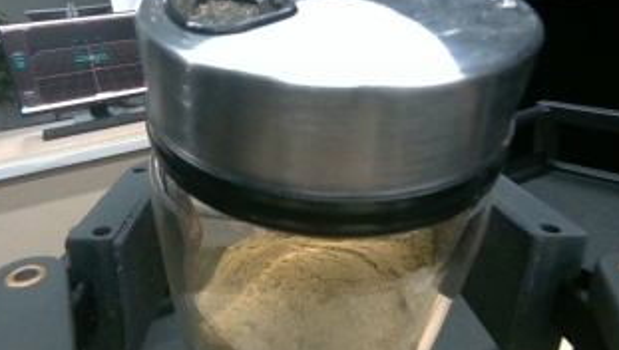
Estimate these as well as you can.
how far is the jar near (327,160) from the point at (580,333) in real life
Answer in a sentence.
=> That's roughly 53 millimeters.
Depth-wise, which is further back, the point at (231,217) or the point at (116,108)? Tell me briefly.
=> The point at (116,108), by depth.
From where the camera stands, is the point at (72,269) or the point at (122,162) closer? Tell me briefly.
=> Closer: the point at (72,269)
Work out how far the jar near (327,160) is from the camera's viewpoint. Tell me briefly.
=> Depth: 54 millimeters.
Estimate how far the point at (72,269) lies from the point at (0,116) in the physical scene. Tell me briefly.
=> About 3391 millimeters apart.
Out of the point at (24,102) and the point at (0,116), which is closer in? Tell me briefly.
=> The point at (24,102), it seems.
